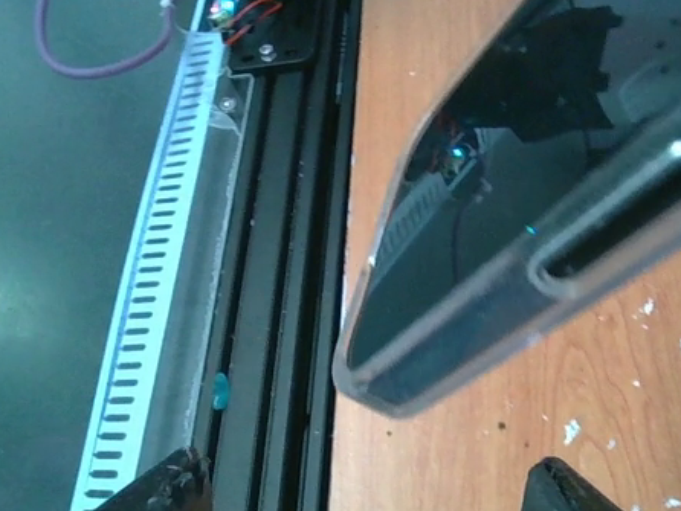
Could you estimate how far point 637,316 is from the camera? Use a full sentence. Measured from the camera, point 637,316 is 31.4cm away.
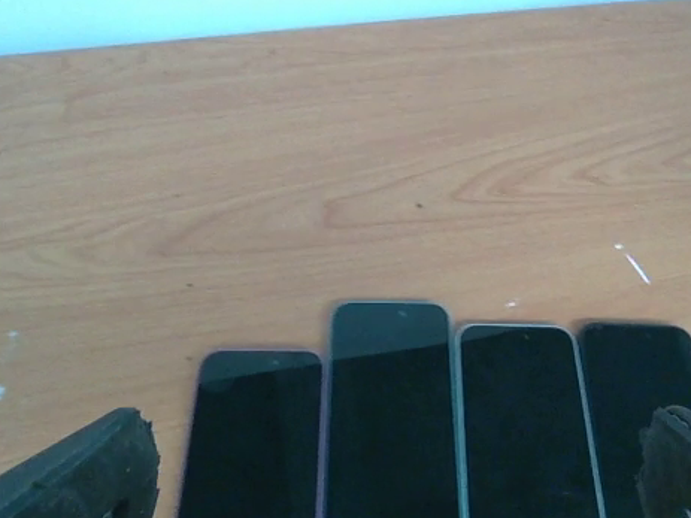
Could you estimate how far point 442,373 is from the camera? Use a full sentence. Measured from the camera, point 442,373 is 33.0cm away.
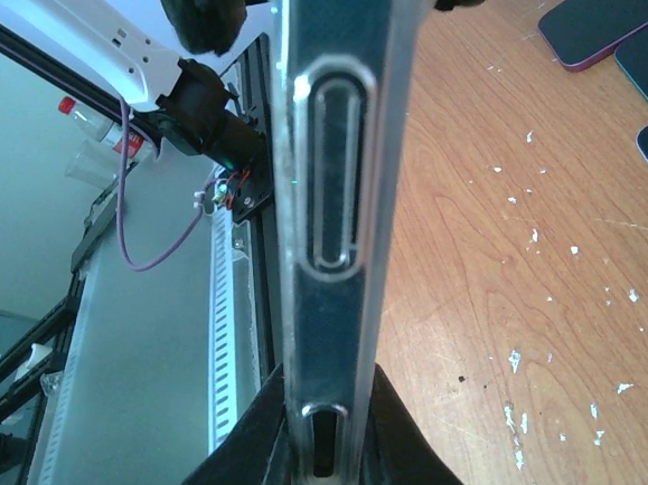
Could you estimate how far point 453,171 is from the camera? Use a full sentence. Measured from the camera, point 453,171 is 34.7cm away.
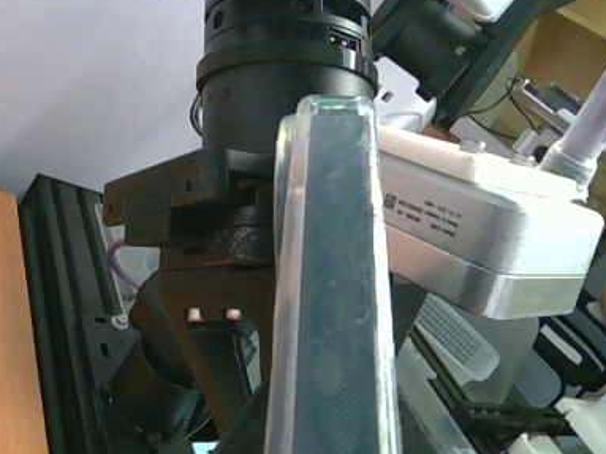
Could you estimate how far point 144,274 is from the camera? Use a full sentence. Measured from the camera, point 144,274 is 66.0cm away.
